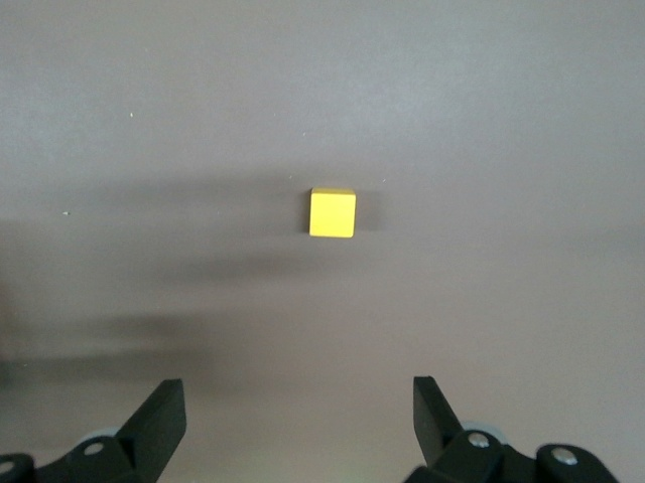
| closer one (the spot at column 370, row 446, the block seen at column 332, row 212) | The block seen at column 332, row 212 |
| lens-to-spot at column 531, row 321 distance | 53.1cm |
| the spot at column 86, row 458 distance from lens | 9.9cm |
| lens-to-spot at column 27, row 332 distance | 53.5cm |
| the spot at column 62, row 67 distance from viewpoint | 44.5cm |
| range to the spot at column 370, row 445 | 58.6cm |
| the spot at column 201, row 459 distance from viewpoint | 59.3cm |
